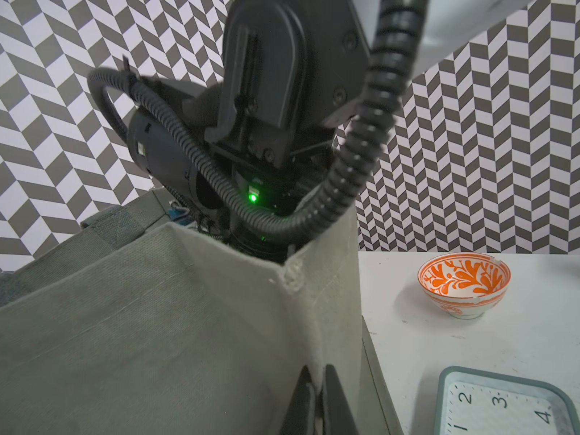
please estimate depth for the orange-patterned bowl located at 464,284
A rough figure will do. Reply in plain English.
Approximately 369 millimetres.
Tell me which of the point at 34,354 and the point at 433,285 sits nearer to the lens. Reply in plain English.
Looks like the point at 34,354.
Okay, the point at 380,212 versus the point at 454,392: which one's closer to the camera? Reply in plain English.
The point at 454,392 is closest.
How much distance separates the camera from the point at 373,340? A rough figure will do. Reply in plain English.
Depth: 345 millimetres.
